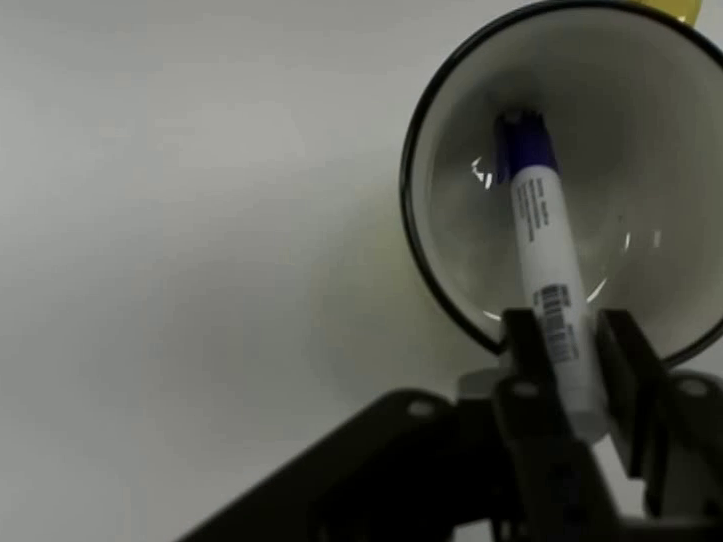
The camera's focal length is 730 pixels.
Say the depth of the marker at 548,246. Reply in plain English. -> 18.1 cm from the camera.
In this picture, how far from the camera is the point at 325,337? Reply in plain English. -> The camera is 26.0 cm from the point at 325,337.
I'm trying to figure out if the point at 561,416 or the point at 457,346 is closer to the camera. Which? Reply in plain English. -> Should be the point at 561,416.
